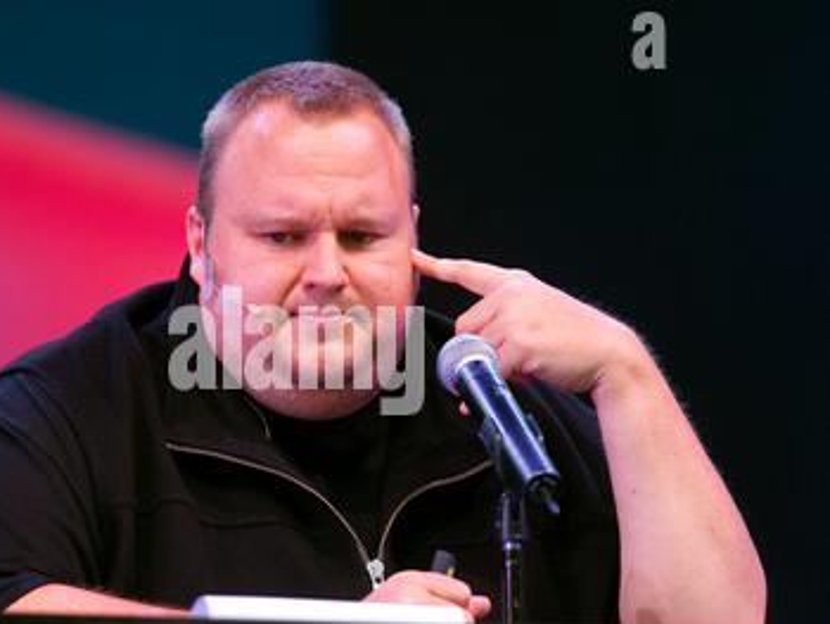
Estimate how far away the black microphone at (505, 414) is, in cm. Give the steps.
Opposite edges: (449, 338), (559, 510)
Actual span across the line of sight ≈ 13.1 cm
Span in the image = √((559 − 449)² + (510 − 338)²) = 204 px
Focal length ≈ 8030 px
Depth = focal length × actual span ÷ span in the image = 8030 × 13.1 ÷ 204 = 515.7 cm
